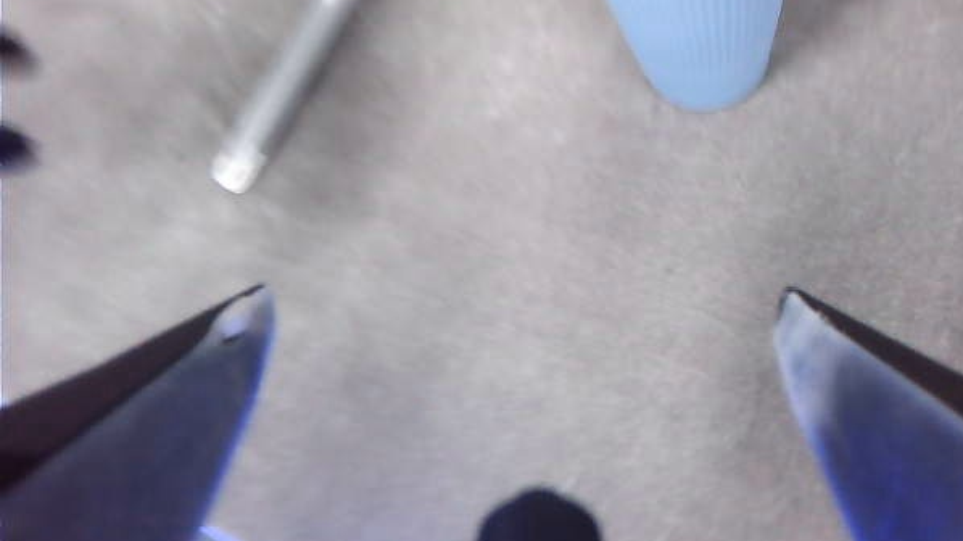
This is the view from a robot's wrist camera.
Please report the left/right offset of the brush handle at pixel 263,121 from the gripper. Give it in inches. Left 5.6 in.
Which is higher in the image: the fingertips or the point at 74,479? The fingertips.
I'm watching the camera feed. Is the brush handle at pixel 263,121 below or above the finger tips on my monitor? Above.
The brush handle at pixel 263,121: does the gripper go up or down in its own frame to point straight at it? Down.
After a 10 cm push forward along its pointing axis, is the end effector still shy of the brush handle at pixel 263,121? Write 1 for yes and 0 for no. 1
